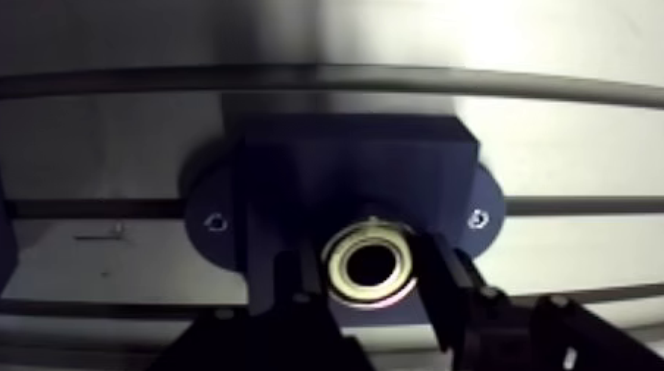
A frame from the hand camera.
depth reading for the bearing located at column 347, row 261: 0.18 metres
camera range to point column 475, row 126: 0.20 metres
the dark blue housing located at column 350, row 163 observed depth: 0.17 metres
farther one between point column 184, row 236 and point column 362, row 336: point column 362, row 336
